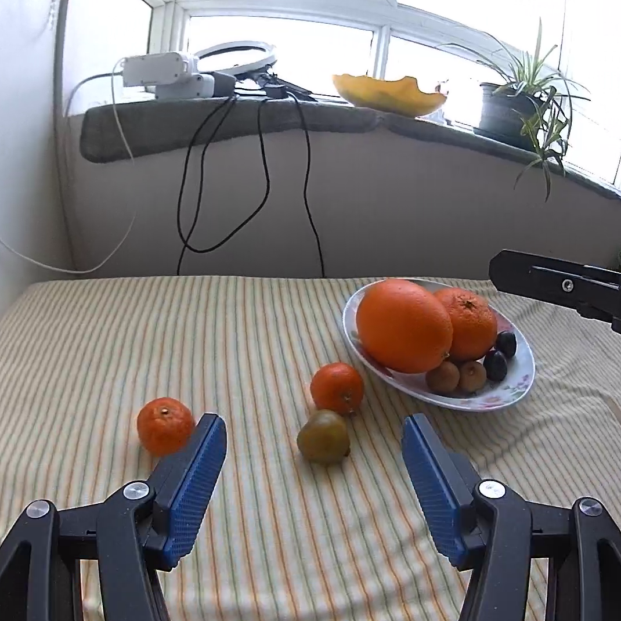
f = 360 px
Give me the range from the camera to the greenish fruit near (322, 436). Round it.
Approximately 21 centimetres
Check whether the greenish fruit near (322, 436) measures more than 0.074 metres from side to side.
No
